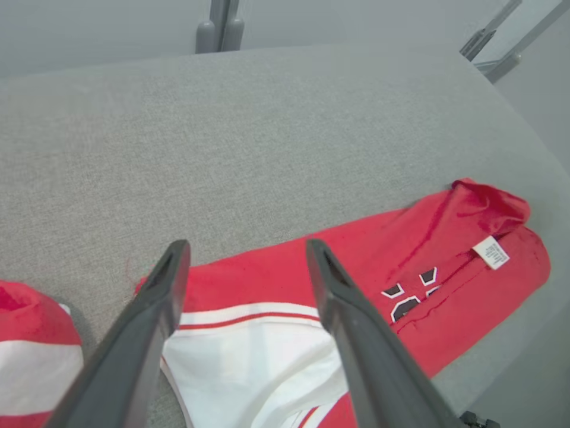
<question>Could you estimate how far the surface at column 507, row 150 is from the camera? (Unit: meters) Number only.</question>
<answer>0.47</answer>
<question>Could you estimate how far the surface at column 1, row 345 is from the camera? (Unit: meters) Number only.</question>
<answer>0.11</answer>
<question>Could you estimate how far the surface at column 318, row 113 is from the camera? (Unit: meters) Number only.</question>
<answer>0.36</answer>
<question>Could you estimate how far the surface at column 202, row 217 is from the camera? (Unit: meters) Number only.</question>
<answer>0.25</answer>
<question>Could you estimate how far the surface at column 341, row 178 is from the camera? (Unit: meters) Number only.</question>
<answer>0.32</answer>
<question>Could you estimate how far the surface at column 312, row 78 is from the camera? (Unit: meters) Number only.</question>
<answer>0.39</answer>
